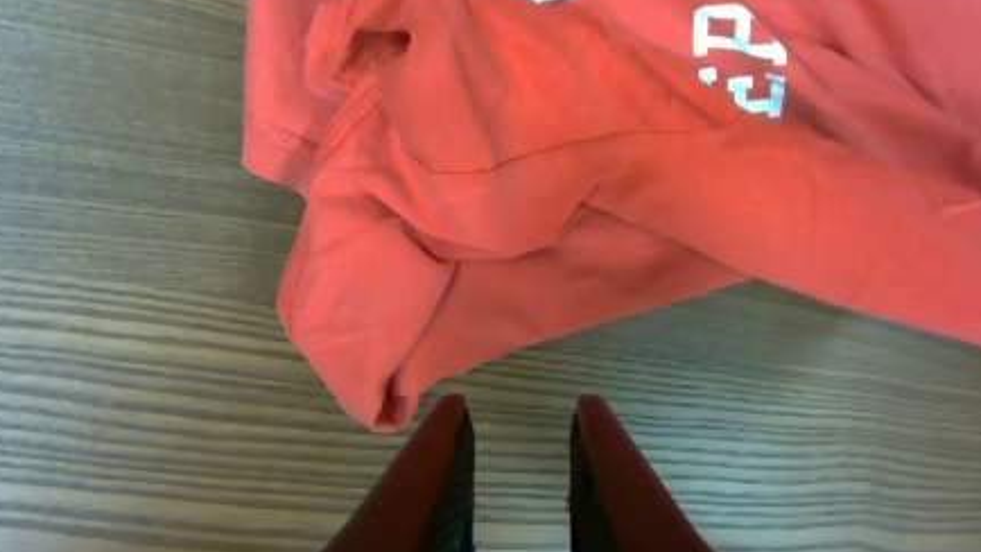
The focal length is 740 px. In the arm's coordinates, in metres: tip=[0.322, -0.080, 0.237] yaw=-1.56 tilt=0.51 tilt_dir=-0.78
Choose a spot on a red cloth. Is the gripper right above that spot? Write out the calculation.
Red cloth: at (584, 154)
Where the gripper would land: (323, 198)
Gap right in the picture ≈ 0.119 m
Gap up in the picture ≈ 0.016 m
Picture right, in the arm's axes = (cos(yaw), sin(yaw)) = (cos(-1.56), sin(-1.56)) = (0.011, -1.000)
Picture up, in the arm's axes = (-sin(yaw), cos(yaw)) = (1.000, 0.011)
Move = gap right × picture right + gap up × picture up = 0.119 × (0.011, -1.000) + 0.016 × (1.000, 0.011) = (0.017, -0.119) m
Goal = tip + move = (0.322, -0.080) + (0.017, -0.119) = (0.339, -0.199) m
Distance to move = √(0.017² + (-0.119)²) = 0.120 m
Lined up (within 0.02 m)? 0.120 ≥ 0.02, so no
